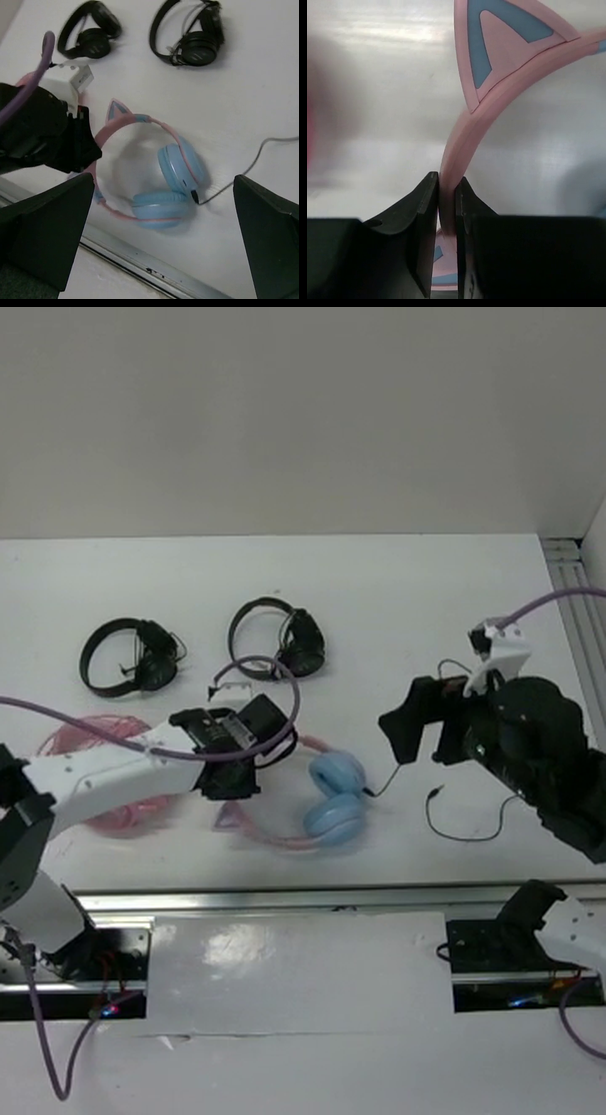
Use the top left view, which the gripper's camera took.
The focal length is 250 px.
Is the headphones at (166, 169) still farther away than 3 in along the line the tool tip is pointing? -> yes
